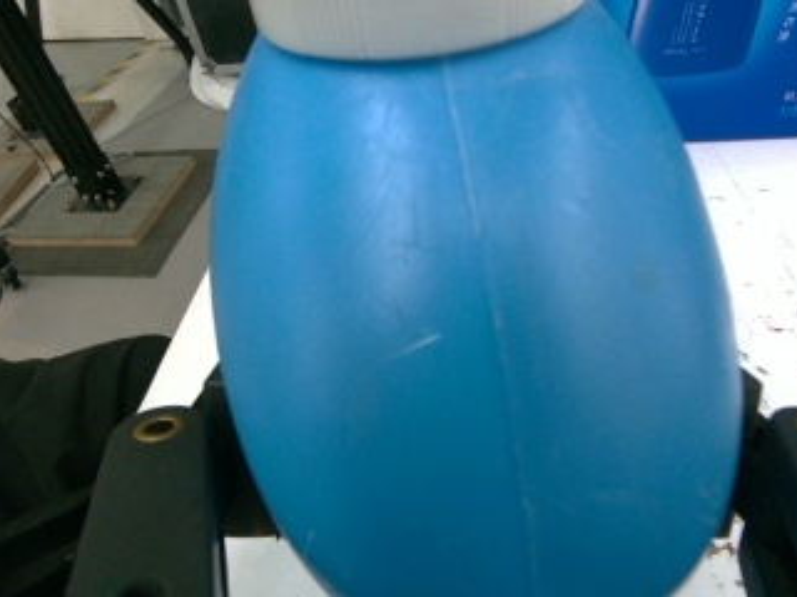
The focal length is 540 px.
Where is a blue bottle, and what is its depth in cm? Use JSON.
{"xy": [474, 322], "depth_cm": 5.4}
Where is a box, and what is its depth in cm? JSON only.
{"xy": [773, 68], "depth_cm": 30.0}
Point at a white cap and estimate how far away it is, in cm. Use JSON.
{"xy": [359, 31], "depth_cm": 5.3}
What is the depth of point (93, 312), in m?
1.261
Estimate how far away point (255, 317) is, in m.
0.061
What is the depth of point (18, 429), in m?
0.335
